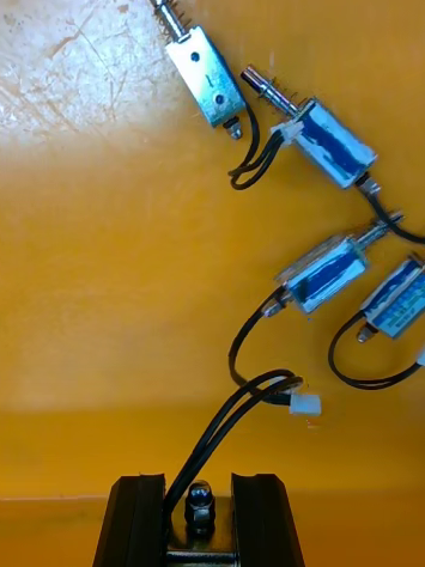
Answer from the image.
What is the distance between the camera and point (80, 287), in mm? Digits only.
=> 190
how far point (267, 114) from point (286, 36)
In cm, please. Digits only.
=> 2.6
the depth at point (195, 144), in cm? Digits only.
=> 17.0
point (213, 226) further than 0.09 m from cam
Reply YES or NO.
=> YES.
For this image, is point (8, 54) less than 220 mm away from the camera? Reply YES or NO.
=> YES.
